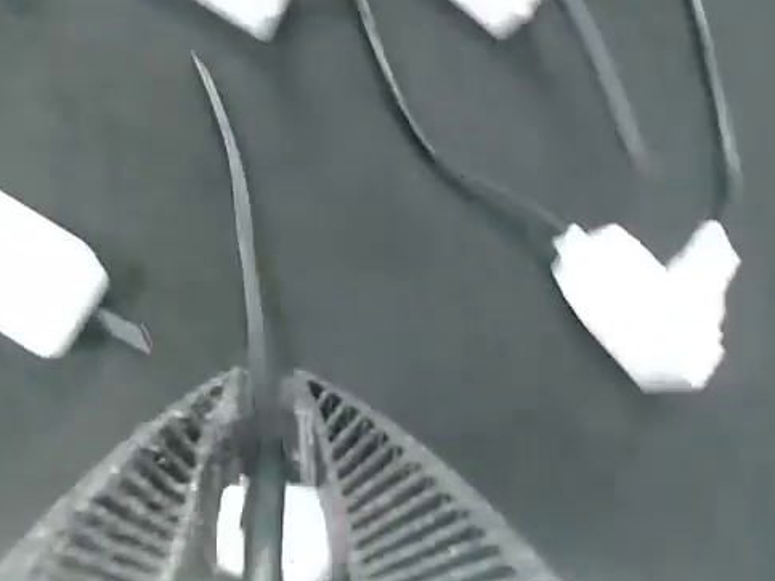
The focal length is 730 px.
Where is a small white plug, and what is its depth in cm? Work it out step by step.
Position in the image: (655, 315)
Opposite edges: (572, 309), (723, 305)
Size in pixels = √((723 − 572)² + (309 − 305)²) = 151 px
Real size ≈ 5.1 cm
Depth = focal length × real size ÷ size in pixels = 730 × 5.1 ÷ 151 = 24.7 cm
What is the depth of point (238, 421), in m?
0.12
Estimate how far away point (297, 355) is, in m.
0.24
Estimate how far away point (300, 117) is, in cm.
24.9
